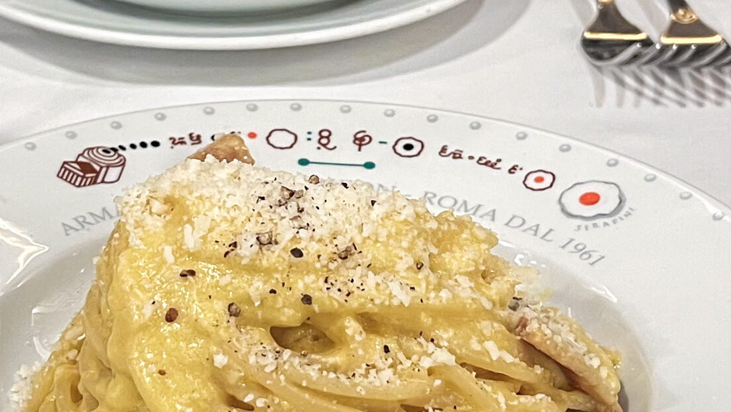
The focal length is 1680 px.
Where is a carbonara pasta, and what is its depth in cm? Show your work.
Position in the image: (302, 371)
Opposite edges: (35, 375), (614, 367)
Apparent size = sqrt((614 - 35)^2 + (375 - 367)^2) = 579 px
Real size ≈ 14.9 cm
Depth = focal length * real size / apparent size = 1680 * 14.9 / 579 = 43.2 cm
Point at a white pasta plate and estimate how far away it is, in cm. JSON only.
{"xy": [163, 28], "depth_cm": 60.4}
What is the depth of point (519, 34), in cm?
64.1
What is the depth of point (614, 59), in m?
0.611
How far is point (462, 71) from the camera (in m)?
0.615
